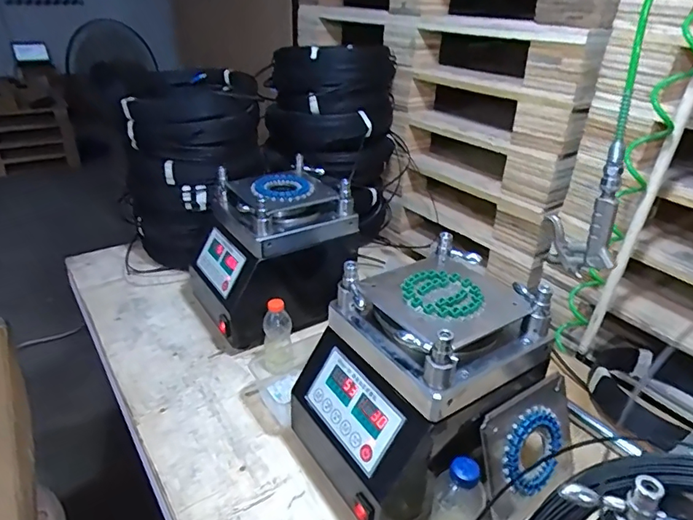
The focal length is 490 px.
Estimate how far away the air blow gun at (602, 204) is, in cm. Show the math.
Edges: (616, 138), (602, 269)
Physical size ≈ 16.8 cm
Apparent size = √((616 - 602)² + (269 - 138)²) = 132 px
Distance = focal length · physical size / apparent size = 490 · 16.8 / 132 = 62.4 cm
